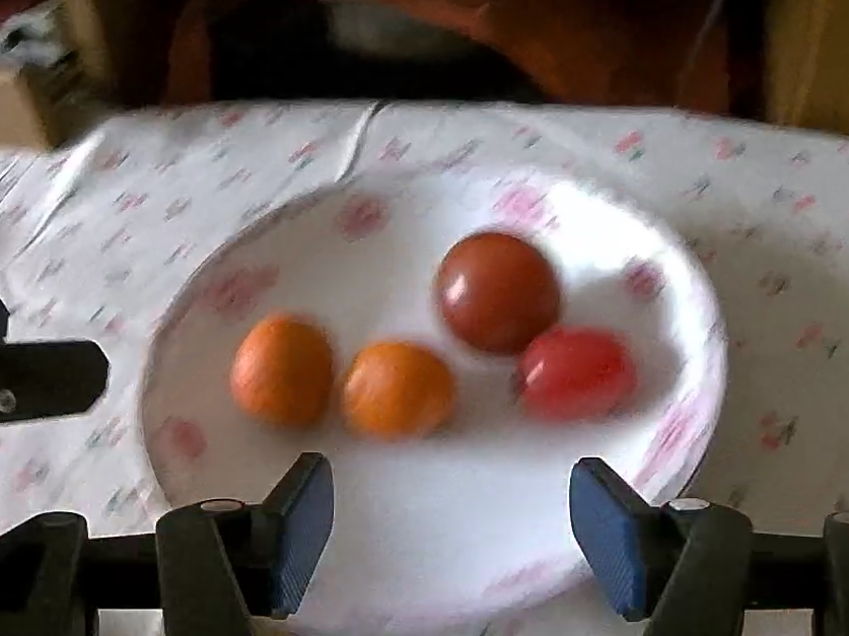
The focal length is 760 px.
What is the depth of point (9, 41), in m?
0.404
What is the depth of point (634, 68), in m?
0.442
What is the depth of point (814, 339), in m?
0.251
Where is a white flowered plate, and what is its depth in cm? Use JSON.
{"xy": [450, 525], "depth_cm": 21.3}
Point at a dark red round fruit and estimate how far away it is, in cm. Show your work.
Pixel: (496, 283)
Edge pixels: (454, 334), (538, 250)
Size in pixels = √((538 - 454)² + (334 - 250)²) = 119 px
Physical size ≈ 3.8 cm
Depth = focal length × physical size / size in pixels = 760 × 3.8 / 119 = 24.3 cm
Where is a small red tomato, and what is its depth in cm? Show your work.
Pixel: (575, 370)
Edge pixels: (516, 374), (635, 374)
Size in pixels = 635 - 516 = 119 px
Physical size ≈ 3.6 cm
Depth = focal length × physical size / size in pixels = 760 × 3.6 / 119 = 23.0 cm
